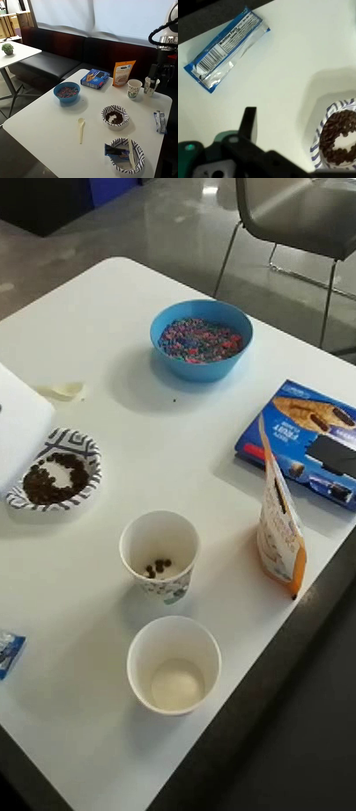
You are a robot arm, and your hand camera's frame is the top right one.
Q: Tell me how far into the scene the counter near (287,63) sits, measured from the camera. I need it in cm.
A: approximately 37.8 centimeters
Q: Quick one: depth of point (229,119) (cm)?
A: approximately 36.4 centimeters
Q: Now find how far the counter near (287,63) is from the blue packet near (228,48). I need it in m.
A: approximately 0.101 meters
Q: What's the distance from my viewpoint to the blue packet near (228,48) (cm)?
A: approximately 32.2 centimeters
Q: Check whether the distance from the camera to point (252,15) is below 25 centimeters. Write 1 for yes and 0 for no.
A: 0
